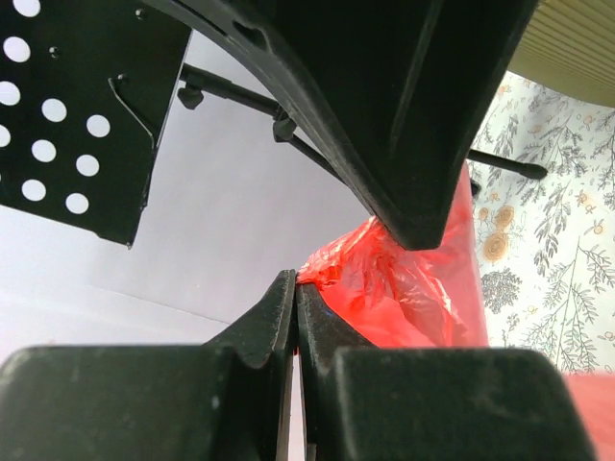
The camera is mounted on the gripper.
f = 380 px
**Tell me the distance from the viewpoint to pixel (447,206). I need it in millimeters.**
Around 111 mm.

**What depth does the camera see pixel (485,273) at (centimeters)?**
I'd say 49.7 cm.

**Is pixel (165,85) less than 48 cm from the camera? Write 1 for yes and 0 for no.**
1

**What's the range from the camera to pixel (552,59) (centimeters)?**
32.2 cm, roughly.

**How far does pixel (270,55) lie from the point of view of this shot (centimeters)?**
About 7.6 cm.

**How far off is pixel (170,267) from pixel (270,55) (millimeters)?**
I get 559 mm.

